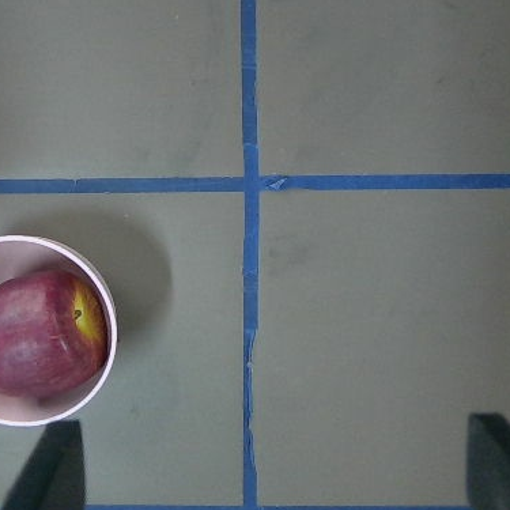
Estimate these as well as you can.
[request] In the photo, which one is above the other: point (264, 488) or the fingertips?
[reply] the fingertips
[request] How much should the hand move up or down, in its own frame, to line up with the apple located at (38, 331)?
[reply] 3.6 centimetres down
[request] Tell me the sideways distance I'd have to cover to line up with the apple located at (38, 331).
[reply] 12.0 centimetres left
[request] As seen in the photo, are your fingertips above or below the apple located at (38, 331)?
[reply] below
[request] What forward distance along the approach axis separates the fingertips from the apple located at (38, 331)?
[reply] 19.8 centimetres
